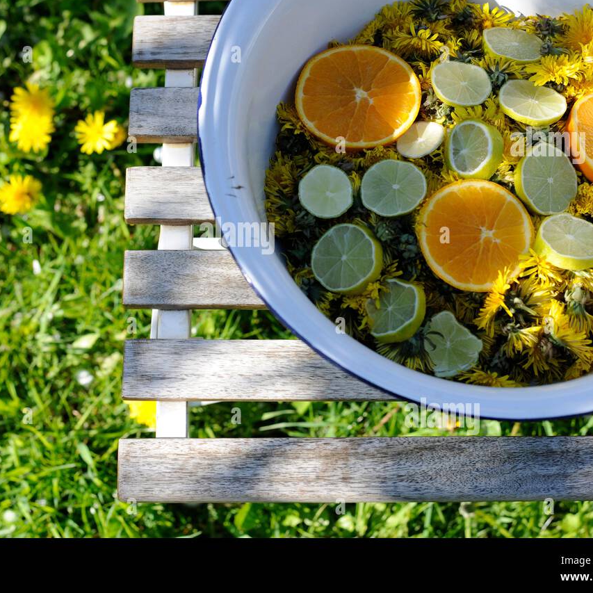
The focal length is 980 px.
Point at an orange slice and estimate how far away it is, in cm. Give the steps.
Position in the image: (357, 96)
Edge pixels: (297, 94), (420, 99)
Span in pixels = √((420 − 297)² + (99 − 94)²) = 123 px
True span ≈ 7.7 cm
Distance from the camera = focal length × true span ÷ span in pixels = 980 × 7.7 ÷ 123 = 61.3 cm
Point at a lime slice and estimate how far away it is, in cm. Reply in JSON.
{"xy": [571, 242], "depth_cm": 58.8}
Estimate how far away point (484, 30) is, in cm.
63.3
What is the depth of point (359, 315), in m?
0.59
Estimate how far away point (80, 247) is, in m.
0.81
